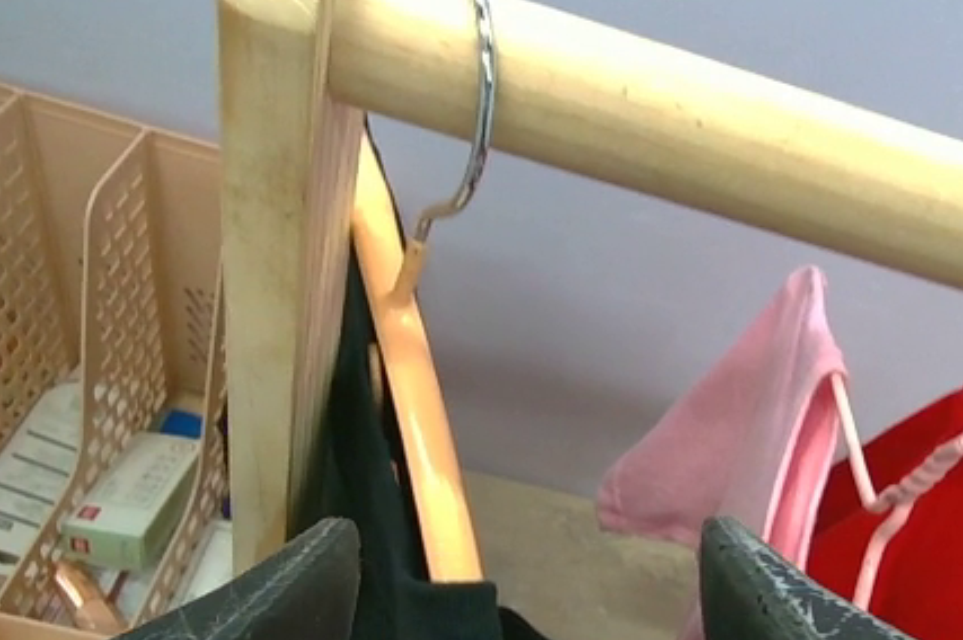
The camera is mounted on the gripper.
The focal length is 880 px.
Sideways direction to move the gripper toward the metal hook at x=418, y=255?
Answer: left
Is the rod at x=607, y=104 to the right of the robot's fingers?
Answer: yes
Moving the gripper 0.1 metres ahead, are its fingertips left short of the metal hook at x=418, y=255?
Answer: no
Is the metal hook at x=418, y=255 down or up from the rod at x=607, y=104, going by the image?
Answer: down
